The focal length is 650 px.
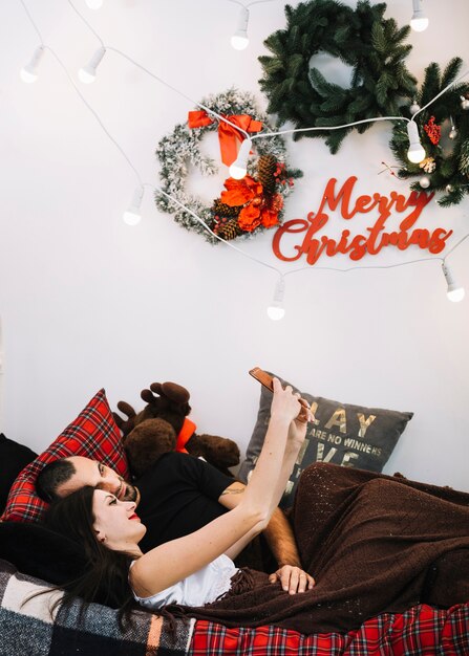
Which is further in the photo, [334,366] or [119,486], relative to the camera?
[334,366]

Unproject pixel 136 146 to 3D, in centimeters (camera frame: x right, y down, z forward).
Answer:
(-43, -81, 290)

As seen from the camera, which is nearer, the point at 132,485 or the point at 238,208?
the point at 132,485

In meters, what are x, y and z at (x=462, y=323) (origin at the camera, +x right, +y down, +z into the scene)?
(0.90, -0.02, 2.59)

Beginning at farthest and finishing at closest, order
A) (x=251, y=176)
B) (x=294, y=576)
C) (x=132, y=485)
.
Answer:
(x=251, y=176) → (x=132, y=485) → (x=294, y=576)

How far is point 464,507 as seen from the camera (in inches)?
74.9

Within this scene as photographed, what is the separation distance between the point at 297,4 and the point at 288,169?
0.65 meters

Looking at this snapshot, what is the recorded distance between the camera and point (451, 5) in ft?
8.39

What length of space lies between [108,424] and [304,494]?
0.76 m

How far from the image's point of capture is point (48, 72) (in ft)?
9.65

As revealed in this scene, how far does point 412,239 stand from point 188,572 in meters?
1.57

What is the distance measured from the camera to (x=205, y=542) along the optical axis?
1.71 m

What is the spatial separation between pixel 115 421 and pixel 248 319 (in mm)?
714

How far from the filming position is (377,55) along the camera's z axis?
2.42 metres

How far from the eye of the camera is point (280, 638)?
162 cm

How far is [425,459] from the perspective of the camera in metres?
2.64

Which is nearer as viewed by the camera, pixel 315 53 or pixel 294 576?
pixel 294 576

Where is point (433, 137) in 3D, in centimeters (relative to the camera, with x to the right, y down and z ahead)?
(74, -70, 241)

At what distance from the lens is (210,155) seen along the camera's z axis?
2811 millimetres

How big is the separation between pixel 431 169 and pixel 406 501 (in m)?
1.26

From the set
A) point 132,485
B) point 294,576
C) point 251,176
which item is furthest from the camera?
point 251,176

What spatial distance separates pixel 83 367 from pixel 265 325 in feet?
2.87

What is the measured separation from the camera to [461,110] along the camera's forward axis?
94.7 inches
